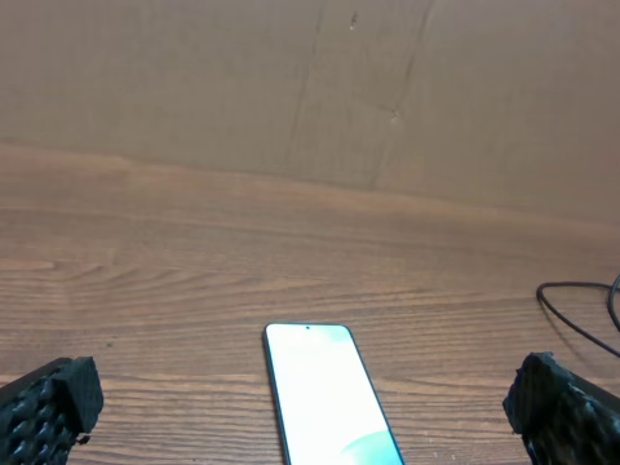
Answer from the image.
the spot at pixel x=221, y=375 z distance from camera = 29.8cm
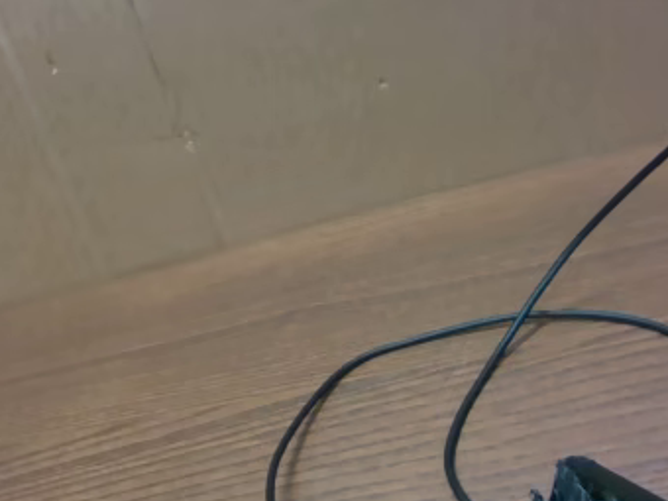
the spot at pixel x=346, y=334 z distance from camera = 46.1cm
